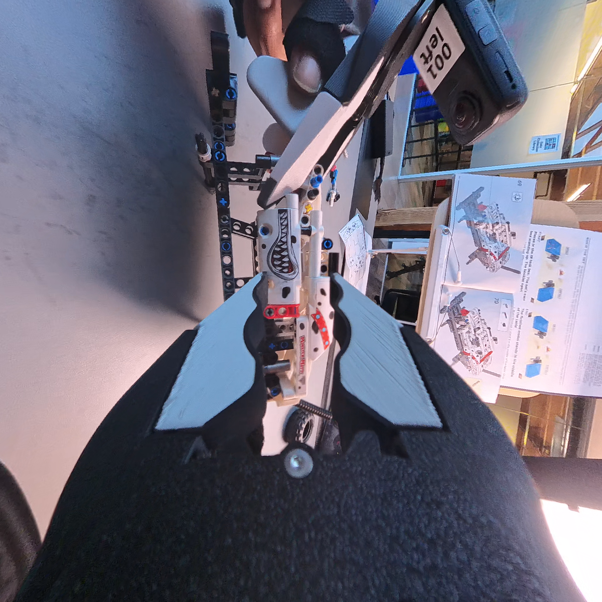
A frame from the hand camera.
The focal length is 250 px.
Q: Please tell me the depth of the spot at pixel (361, 253) as seen from the camera. [inches] Digits only.
A: 20.5
Q: Say how far the spot at pixel (388, 109) is from the spot at pixel (567, 183). [inches] Digits only.
A: 221.7
Q: does the spot at pixel (402, 417) sit closer to the lens than the spot at pixel (126, 51) does
A: yep
Q: Looking at this photo, would you say the spot at pixel (142, 398) is nearer to the camera than the spot at pixel (567, 183)?
A: yep
Q: What is the distance between the camera and the spot at pixel (589, 462)? [inches] Digits only.
A: 15.9
Q: Estimate how far the spot at pixel (589, 462) lies from the spot at pixel (402, 417) in the physical scene. [inches] Digits only.
A: 23.6
Q: Estimate the camera's range to the spot at pixel (388, 109). [inches] Digits only.
A: 20.4
